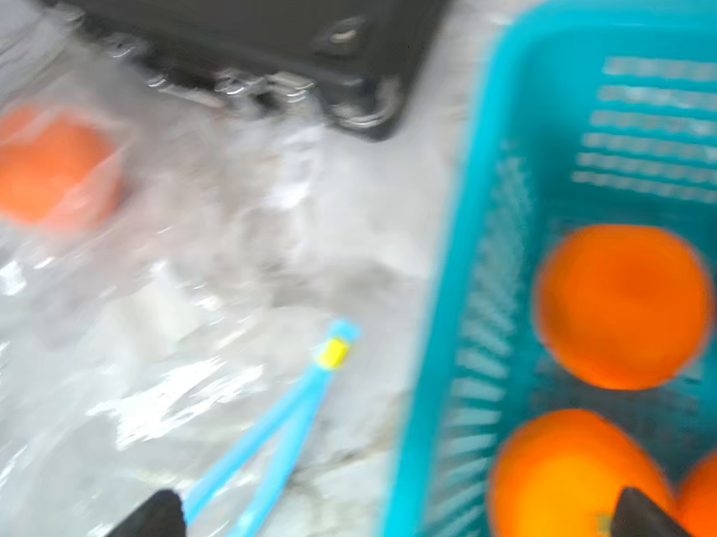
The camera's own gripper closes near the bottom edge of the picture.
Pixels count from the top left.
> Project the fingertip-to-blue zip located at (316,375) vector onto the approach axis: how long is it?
14.7 cm.
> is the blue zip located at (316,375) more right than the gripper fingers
Nope.
